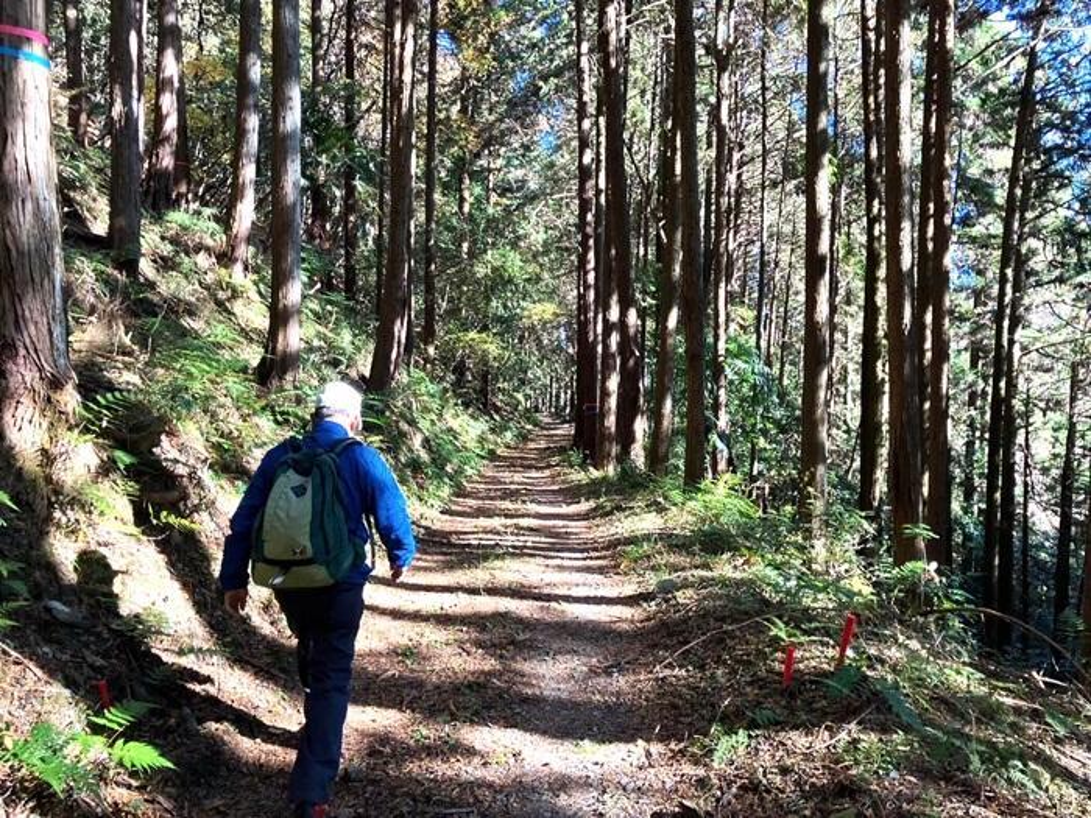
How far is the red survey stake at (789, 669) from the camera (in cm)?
447.3
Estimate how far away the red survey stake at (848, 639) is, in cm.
448.4
